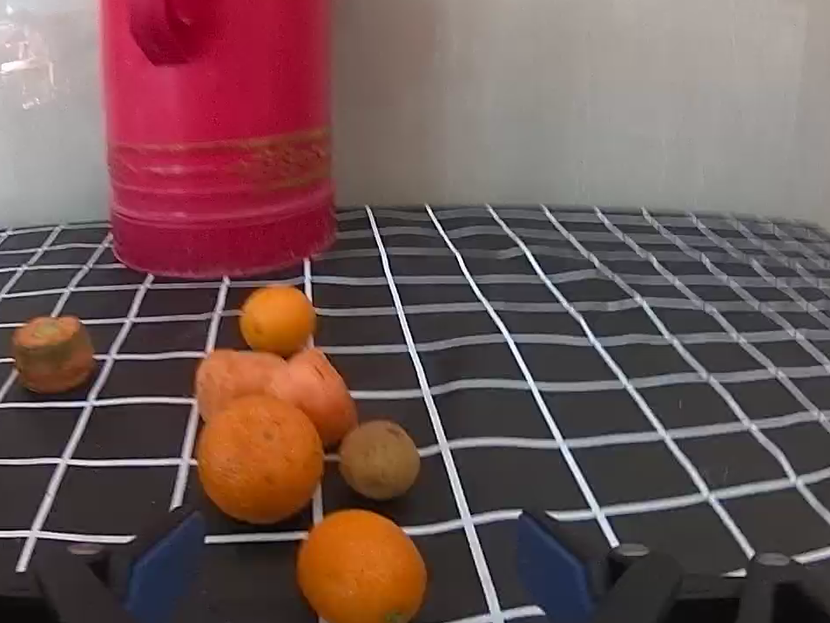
**In the photo, is the brown stub right or left of the small orange located at [363, 572]?**
left

**Does sliding the tall red thermos across to the small orange located at [363, 572] bring it closer to the camera or take it farther from the camera?**
closer

**Quick check: is the brownish fruit located at [379, 458] more than 4.3 cm wide? Return a boolean.**
False

**Someone wants to drag the small orange located at [363, 572] to the tall red thermos. Do they drag it right or left in the picture?**
left

**To end up at the brownish fruit located at [379, 458], should the tall red thermos be nudged left or right?**
right

